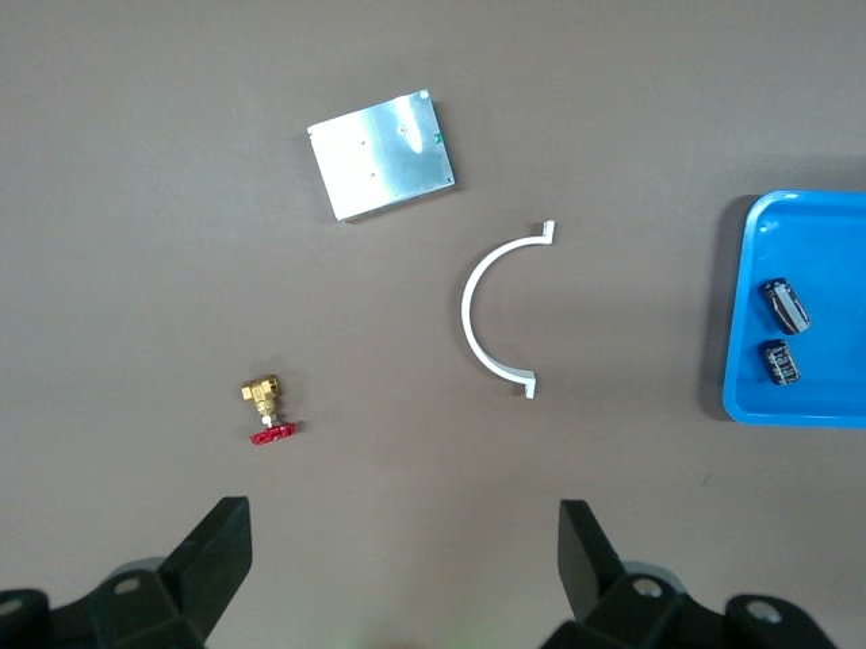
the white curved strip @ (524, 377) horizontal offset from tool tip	4.2 in right
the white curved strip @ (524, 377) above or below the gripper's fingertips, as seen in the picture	above
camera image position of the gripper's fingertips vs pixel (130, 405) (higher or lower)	lower
